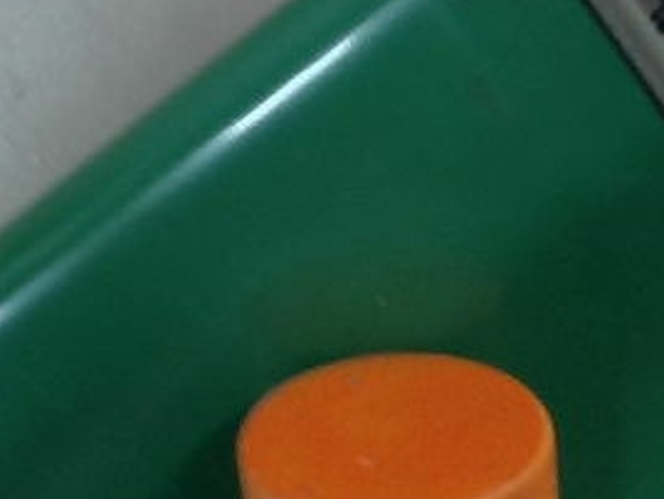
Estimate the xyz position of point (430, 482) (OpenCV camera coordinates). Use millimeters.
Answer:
(13, 32, 158)

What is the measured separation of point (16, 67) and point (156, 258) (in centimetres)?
8.3

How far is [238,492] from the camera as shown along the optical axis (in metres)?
0.196

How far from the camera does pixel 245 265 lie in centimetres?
18.2

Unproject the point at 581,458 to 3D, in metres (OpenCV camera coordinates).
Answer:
(0.041, 0.035, 0.195)

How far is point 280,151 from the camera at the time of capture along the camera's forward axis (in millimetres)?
176

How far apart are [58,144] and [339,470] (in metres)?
0.119

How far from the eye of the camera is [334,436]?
0.170 m

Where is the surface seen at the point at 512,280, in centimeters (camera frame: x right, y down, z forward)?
(2.9, 0.5, 18.4)

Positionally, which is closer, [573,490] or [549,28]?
[549,28]

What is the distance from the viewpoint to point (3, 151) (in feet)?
0.817

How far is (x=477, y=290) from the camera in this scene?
7.26 inches

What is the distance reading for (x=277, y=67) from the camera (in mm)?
173

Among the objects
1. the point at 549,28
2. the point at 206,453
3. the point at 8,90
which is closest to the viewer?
the point at 549,28

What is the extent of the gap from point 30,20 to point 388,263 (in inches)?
4.15

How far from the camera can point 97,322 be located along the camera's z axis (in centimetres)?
18.5

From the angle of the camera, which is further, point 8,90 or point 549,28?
point 8,90

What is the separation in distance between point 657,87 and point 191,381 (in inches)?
3.42

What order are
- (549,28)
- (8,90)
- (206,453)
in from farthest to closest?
(8,90) → (206,453) → (549,28)

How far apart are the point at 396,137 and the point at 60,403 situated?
0.071 metres

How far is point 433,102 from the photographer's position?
6.85 inches

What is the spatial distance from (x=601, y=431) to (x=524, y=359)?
18 mm
